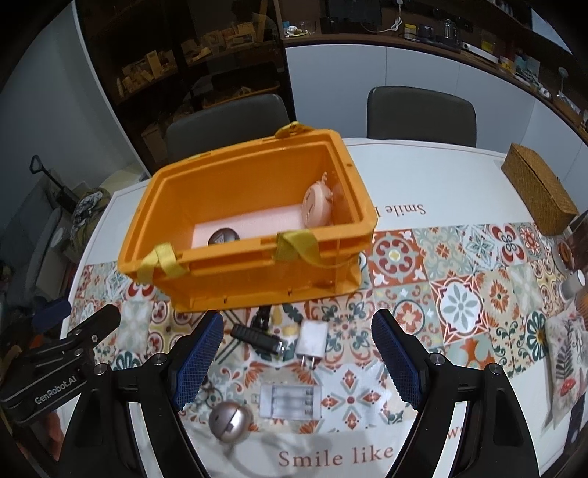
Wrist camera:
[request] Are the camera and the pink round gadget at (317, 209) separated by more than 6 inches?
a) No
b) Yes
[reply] b
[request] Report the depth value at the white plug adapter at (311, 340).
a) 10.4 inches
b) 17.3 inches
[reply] a
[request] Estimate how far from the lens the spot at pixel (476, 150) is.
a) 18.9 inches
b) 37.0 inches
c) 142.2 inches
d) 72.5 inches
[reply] a
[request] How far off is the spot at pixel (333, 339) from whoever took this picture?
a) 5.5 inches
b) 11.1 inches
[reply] b
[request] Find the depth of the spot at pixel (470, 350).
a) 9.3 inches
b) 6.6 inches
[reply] a
